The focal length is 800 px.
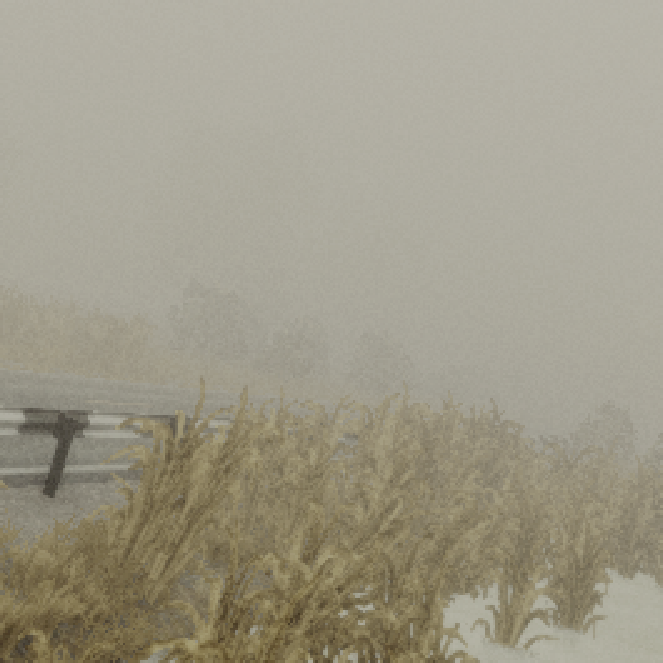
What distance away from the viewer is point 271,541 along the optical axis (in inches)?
382

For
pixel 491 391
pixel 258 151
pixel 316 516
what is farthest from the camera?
pixel 491 391

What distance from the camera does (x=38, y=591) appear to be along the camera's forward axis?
249 inches

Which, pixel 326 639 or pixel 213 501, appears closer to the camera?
pixel 326 639

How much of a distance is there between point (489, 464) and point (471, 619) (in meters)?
4.57

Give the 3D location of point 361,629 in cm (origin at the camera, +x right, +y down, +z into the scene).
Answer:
(30, 235, 693)

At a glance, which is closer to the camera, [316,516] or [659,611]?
[316,516]

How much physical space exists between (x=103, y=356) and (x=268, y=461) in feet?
51.6

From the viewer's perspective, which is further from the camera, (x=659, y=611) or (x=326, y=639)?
(x=659, y=611)

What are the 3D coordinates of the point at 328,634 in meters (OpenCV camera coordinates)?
(0.04, 2.40, 7.01)

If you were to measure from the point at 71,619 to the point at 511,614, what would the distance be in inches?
188

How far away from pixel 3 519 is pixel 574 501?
855 cm

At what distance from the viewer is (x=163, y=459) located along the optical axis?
7515 millimetres

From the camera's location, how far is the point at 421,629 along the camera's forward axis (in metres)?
7.46

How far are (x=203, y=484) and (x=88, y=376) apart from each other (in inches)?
624

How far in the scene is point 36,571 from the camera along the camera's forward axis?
7.17m

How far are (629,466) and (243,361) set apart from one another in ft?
62.5

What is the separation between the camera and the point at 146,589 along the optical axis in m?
7.80

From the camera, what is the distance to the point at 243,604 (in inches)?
232

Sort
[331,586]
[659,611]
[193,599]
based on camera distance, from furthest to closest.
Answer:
[659,611] > [193,599] > [331,586]
